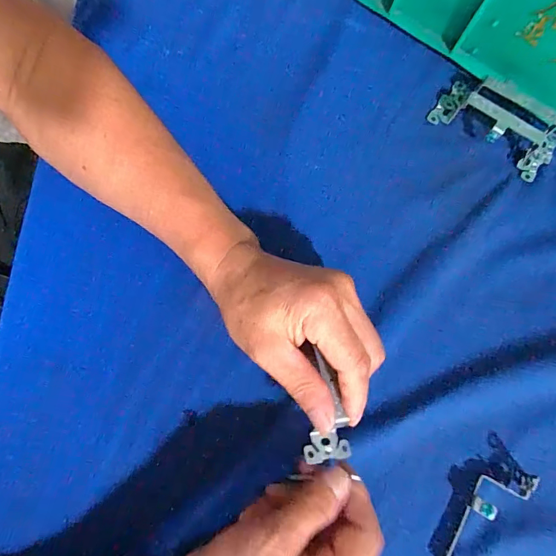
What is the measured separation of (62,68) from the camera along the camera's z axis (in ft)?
0.884

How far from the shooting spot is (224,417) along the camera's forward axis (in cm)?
30.9

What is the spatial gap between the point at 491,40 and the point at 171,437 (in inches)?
16.57

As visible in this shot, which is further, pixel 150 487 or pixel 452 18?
pixel 452 18

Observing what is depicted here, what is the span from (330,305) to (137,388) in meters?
0.185

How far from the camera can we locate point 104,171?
0.280m

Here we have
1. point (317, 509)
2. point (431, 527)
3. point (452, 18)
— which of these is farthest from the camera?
point (452, 18)

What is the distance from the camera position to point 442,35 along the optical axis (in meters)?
0.369

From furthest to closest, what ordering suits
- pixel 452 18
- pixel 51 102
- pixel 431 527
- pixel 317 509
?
pixel 452 18 > pixel 431 527 > pixel 51 102 > pixel 317 509

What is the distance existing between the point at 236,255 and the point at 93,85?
0.519 feet

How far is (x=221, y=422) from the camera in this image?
0.308 m

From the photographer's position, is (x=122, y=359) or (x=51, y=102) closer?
(x=51, y=102)

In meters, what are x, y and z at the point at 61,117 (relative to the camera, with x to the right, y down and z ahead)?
(-0.154, -0.113, 0.271)

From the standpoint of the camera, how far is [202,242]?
27.2 centimetres

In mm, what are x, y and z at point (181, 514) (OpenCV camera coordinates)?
(-70, 170, 282)

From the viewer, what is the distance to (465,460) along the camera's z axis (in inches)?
12.27

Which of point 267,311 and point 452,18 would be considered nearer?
point 267,311

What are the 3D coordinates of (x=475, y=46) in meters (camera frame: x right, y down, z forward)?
(0.171, -0.203, 0.362)

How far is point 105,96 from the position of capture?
275mm

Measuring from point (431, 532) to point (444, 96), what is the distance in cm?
36.1

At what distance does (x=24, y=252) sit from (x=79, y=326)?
7.7 cm

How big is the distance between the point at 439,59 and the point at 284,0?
0.541 ft

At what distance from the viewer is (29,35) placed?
0.258 meters
